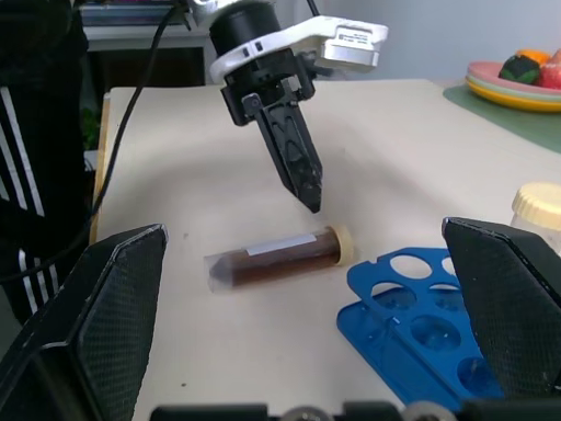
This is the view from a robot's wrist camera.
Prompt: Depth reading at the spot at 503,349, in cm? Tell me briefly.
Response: The spot at 503,349 is at a depth of 7.8 cm.

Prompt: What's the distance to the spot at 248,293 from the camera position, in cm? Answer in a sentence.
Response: From the lens, the spot at 248,293 is about 32.5 cm away.

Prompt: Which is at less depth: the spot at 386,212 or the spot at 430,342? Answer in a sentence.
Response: Comparing the spot at 386,212 and the spot at 430,342, the smaller distance from the camera belongs to the spot at 430,342.

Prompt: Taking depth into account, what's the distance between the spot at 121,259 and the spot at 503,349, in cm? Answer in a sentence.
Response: In the real scene, the spot at 121,259 and the spot at 503,349 are separated by 7.1 cm, point to point.

